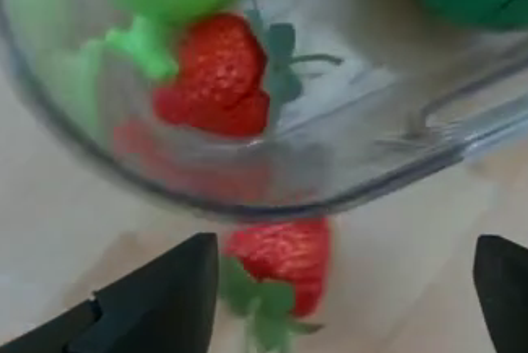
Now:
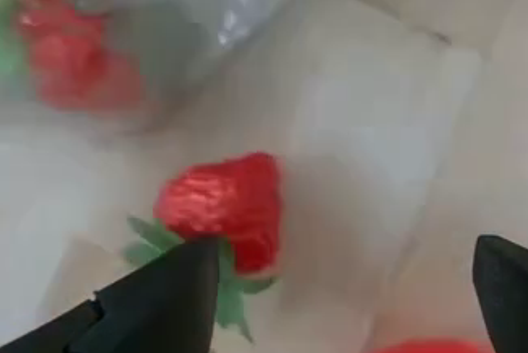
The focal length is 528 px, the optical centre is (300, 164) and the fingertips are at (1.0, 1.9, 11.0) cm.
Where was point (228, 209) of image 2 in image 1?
[307, 261]
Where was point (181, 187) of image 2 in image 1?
[270, 231]
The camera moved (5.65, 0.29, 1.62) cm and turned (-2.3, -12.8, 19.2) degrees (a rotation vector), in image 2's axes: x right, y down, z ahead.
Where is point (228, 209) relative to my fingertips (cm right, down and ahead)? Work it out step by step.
Same point in image 1: (307, 261)
Lens distortion: small
With the camera's turn undone = (307, 261) rotated by (2.3, 12.8, -19.2) degrees = (454, 215)
Parallax in x = 454 - 228 = 226 px
Pixels from centre = 454 - 300 = 154 px
Depth = (focal length * move right - pixels from centre * move ahead) / parallax = (528 * 5.65 - 154 * 1.62) / 226 = (2983.2 - 249.48) / 226 = 2733.72 / 226 = 12.1 cm
Right of the camera = (x - centre x) * depth / focal length = (228 - 300) * 12.1 / 528 = -1.6 cm
Down from the camera = (y - centre y) * depth / focal length = (209 - 164) * 12.1 / 528 = 1.0 cm
From the fingertips = (right, down, depth) - fingertips = (-1.6, 1.0, 12.1) - (1.0, 1.9, 11.0) = (-2.6, -0.9, 1.1) cm
Between the fingers? maybe
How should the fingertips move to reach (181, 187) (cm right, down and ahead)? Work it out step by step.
Same point in image 1: (270, 231)
Lens distortion: small
With the camera's turn undone = (270, 231) rotated by (2.3, 12.8, -19.2) degrees = (407, 197)
Parallax in x = 407 - 181 = 226 px
Pixels from centre = 407 - 300 = 107 px
Depth = (focal length * move right - pixels from centre * move ahead) / parallax = (528 * 5.65 - 107 * 1.62) / 226 = (2983.2 - 173.34) / 226 = 2809.86 / 226 = 12.4 cm
Right of the camera = (x - centre x) * depth / focal length = (181 - 300) * 12.4 / 528 = -2.8 cm
Down from the camera = (y - centre y) * depth / focal length = (187 - 164) * 12.4 / 528 = 0.5 cm
From the fingertips = (right, down, depth) - fingertips = (-2.8, 0.5, 12.4) - (1.0, 1.9, 11.0) = (-3.8, -1.4, 1.4) cm
Between the fingers? no
